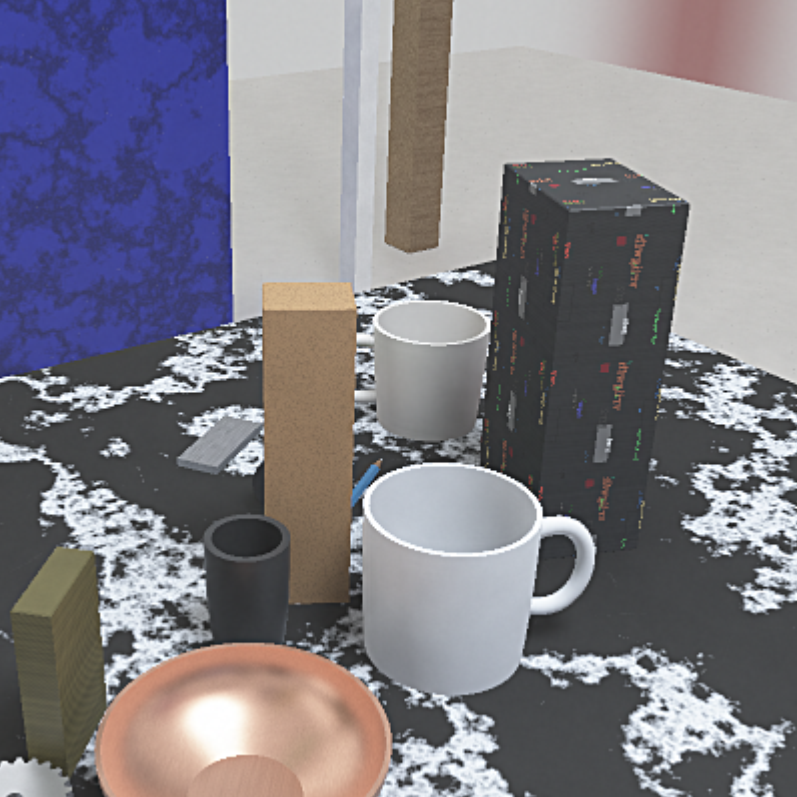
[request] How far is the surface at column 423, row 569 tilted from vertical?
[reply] Approx. 0 degrees
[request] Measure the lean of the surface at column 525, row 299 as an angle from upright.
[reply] Approx. 0 degrees
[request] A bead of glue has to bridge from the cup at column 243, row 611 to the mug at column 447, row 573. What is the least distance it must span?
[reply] Approx. 3.9 centimetres
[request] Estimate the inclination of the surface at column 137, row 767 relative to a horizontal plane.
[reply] Approx. 37 degrees
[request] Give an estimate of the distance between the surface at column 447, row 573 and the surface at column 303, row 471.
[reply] Approx. 11.0 centimetres
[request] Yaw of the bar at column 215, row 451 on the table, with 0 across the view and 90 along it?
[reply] Approx. 71 degrees
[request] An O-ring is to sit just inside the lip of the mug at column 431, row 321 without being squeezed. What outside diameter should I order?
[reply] Approx. 8.2 centimetres
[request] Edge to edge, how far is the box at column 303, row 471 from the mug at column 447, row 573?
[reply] Approx. 1.6 centimetres
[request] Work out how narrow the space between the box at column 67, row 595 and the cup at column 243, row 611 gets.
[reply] Approx. 7.1 centimetres
